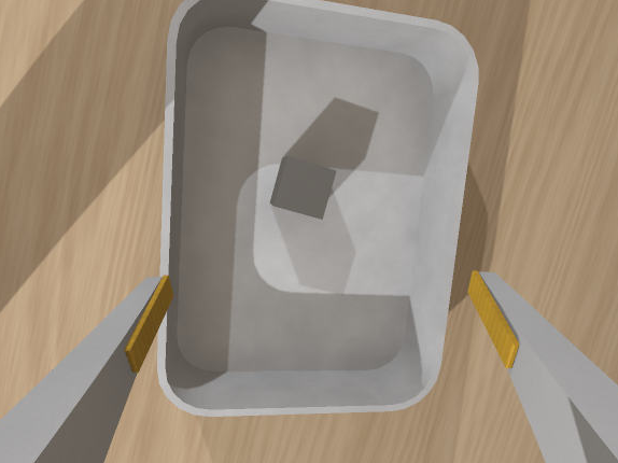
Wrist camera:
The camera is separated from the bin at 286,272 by 0.363 m.
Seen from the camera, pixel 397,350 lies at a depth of 0.393 m.
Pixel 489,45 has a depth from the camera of 0.371 m.
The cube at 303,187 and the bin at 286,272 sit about 0.085 m from each other.
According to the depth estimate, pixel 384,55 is 0.353 m from the camera.
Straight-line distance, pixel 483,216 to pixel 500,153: 0.061 m.
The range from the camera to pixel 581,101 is 0.395 m.
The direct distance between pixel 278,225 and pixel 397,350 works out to 0.166 m.
